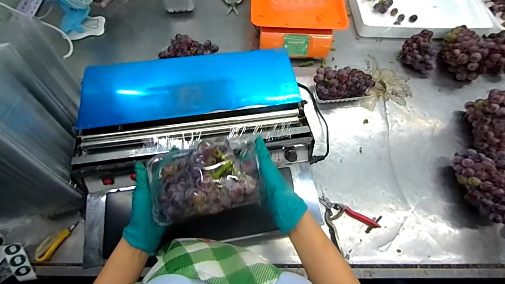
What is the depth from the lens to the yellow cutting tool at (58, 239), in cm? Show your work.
Edge pixels: (80, 217), (40, 262)
True span across the line of sight ≈ 14.2 cm
Span in pixels = √((80 - 40)² + (262 - 217)²) = 60 px
Focal length ≈ 240 px
Distance = focal length · true span / span in pixels = 240 · 14.2 / 60 = 56.8 cm
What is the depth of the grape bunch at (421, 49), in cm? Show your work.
Edge pixels: (424, 29), (424, 73)
True span across the line of sight ≈ 14.8 cm
Span in pixels = 73 - 29 = 44 px
Distance = focal length · true span / span in pixels = 240 · 14.8 / 44 = 80.7 cm
